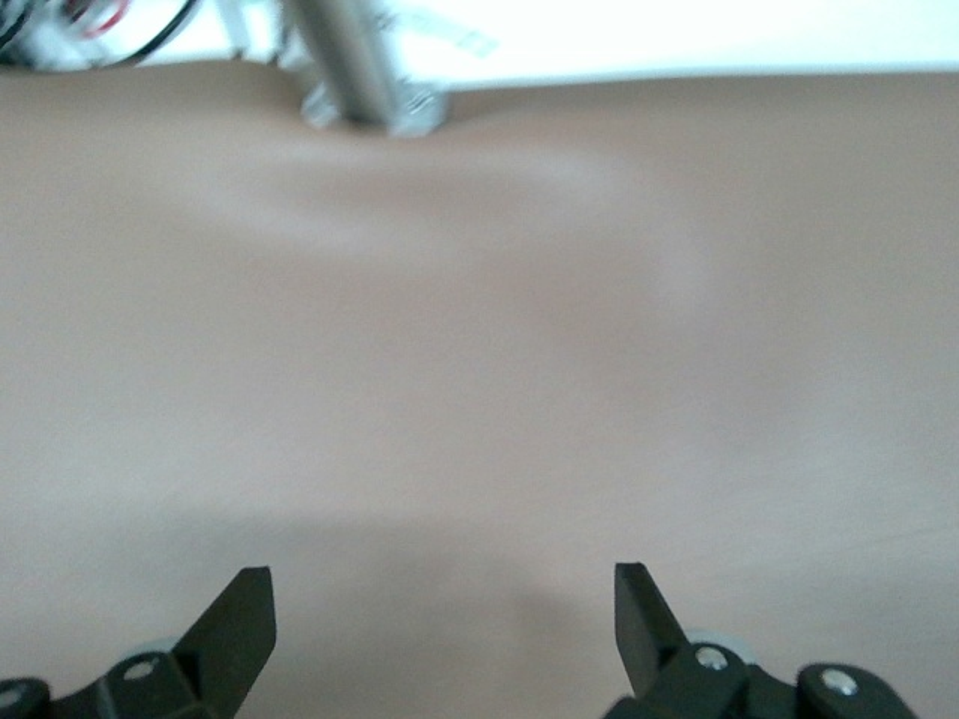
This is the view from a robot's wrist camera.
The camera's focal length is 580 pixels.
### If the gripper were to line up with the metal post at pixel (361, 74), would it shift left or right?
left

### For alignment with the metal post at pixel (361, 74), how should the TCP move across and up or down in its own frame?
5.2 centimetres to the left, 19.4 centimetres up

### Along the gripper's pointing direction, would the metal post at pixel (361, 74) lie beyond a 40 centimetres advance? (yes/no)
no

